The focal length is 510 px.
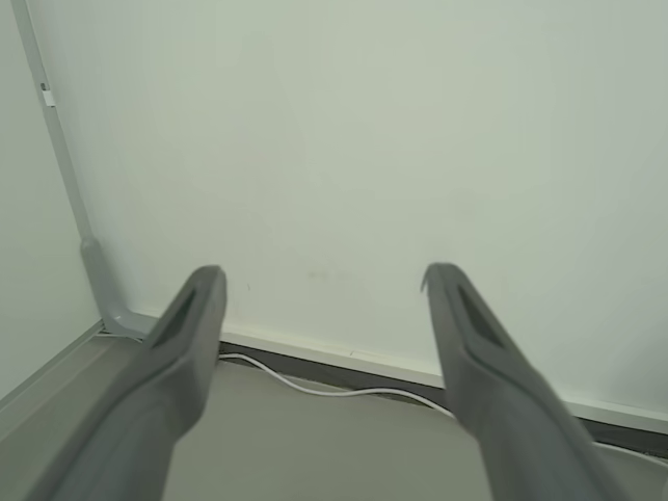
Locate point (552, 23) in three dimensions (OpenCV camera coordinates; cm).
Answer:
(19.8, -20.6, 46.9)

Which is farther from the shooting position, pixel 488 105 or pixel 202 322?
pixel 488 105

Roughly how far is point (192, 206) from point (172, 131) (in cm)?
10.8

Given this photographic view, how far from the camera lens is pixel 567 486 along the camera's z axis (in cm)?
6.6

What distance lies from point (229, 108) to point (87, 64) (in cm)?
21.8

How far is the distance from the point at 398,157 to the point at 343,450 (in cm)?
37.7

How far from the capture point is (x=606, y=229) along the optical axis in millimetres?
543

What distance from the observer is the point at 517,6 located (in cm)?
47.2

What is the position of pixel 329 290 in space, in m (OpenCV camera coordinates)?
(-0.006, 0.054, 0.707)

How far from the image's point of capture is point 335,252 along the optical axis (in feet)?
2.21

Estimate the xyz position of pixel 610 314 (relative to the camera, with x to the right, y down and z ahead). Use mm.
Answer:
(306, 71, 586)

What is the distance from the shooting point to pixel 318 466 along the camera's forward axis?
0.65 m

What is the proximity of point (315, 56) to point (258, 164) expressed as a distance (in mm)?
158

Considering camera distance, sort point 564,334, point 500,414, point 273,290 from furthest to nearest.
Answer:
point 273,290, point 564,334, point 500,414

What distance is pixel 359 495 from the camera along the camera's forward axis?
61.1 centimetres

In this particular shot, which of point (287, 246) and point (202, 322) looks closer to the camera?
point (202, 322)

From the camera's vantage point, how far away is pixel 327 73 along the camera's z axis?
0.56m

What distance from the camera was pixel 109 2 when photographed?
2.017 feet

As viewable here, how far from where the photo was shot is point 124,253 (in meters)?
0.81

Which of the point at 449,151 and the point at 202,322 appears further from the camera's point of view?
the point at 449,151

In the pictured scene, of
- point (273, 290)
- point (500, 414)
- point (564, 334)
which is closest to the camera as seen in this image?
point (500, 414)

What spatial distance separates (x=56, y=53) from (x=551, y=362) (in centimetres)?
75.9

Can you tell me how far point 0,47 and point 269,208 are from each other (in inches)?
15.75
